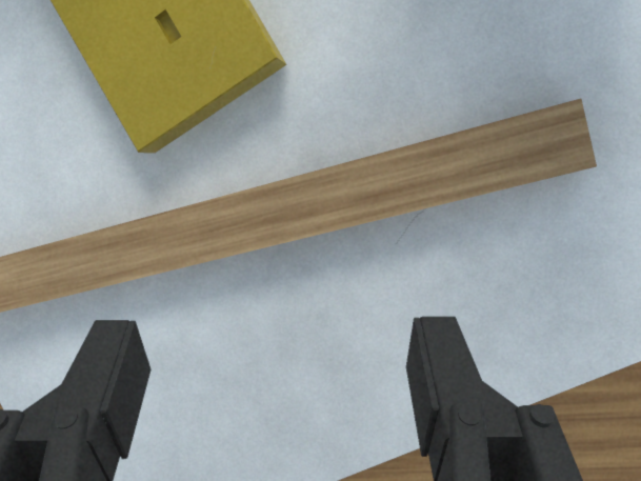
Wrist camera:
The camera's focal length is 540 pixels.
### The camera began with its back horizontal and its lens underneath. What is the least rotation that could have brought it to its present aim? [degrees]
13 deg.

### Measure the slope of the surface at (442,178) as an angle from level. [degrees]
0 deg.

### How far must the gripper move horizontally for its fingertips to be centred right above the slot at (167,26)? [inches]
4 in.

